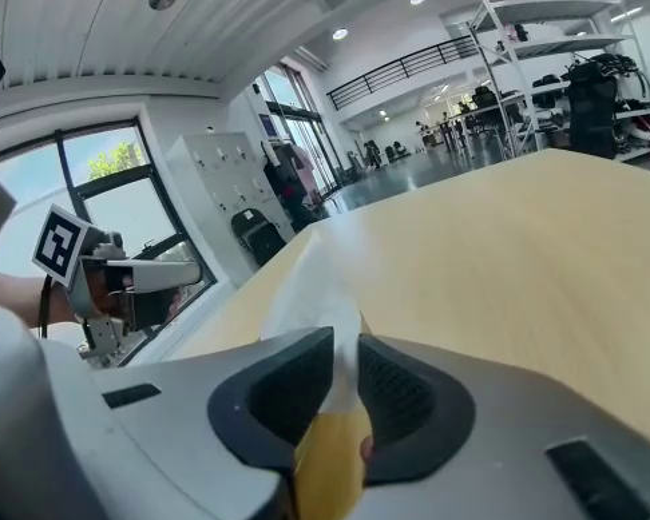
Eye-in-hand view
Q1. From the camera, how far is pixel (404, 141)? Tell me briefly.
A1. I'd estimate 424 centimeters.

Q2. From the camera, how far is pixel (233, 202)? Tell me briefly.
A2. I'd estimate 186 centimeters.

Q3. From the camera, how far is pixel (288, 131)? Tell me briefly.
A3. I'd estimate 375 centimeters.

